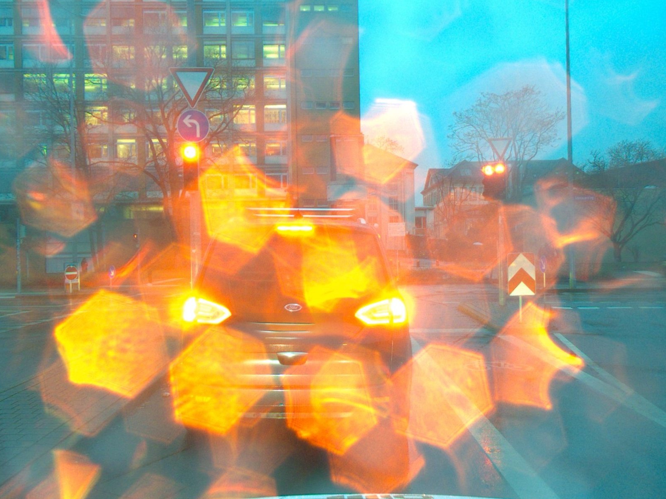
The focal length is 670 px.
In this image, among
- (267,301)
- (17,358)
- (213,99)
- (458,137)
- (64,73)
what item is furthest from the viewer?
(17,358)

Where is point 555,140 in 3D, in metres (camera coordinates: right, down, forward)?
(5.03, -2.34, 15.13)

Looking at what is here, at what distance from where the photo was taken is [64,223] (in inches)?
1116

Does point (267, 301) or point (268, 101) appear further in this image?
point (268, 101)

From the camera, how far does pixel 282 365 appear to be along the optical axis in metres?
4.65

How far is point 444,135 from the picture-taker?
1264 centimetres

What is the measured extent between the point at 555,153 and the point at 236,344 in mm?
12221

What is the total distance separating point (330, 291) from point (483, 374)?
27.5 feet

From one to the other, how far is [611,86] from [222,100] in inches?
276

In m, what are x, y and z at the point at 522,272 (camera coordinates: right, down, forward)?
(3.50, 0.40, 12.37)

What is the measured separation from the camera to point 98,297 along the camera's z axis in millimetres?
28855

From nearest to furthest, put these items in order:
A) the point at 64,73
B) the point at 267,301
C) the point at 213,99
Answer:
the point at 267,301 < the point at 64,73 < the point at 213,99

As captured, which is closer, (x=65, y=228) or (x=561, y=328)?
(x=561, y=328)

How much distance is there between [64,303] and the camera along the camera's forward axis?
28340 millimetres

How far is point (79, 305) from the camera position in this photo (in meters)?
28.7

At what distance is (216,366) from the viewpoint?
459 centimetres

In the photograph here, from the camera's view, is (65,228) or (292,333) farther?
(65,228)

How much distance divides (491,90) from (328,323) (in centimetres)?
1188

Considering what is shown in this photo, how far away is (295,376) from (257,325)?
429mm

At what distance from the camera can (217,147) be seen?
12705mm

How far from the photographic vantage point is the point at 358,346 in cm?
462

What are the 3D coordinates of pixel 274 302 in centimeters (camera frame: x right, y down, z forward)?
(-41, 35, 470)

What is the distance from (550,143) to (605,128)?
130 inches
